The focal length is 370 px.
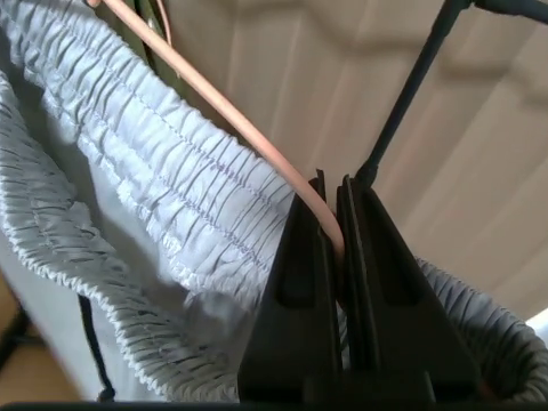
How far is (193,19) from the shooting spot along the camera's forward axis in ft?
2.127

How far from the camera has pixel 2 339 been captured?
1.019m

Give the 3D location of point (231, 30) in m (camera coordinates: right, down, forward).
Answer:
(-0.073, -0.306, 0.650)

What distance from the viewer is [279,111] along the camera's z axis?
0.794 metres

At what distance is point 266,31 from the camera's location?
0.663 m

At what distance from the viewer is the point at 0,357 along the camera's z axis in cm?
99.5

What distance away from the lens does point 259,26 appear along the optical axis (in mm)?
656

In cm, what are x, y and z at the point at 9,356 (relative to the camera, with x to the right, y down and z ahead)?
(-68.4, 39.3, 101.1)

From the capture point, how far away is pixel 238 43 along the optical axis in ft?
2.215

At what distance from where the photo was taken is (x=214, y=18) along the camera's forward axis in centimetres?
63.4

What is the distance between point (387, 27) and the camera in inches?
24.81
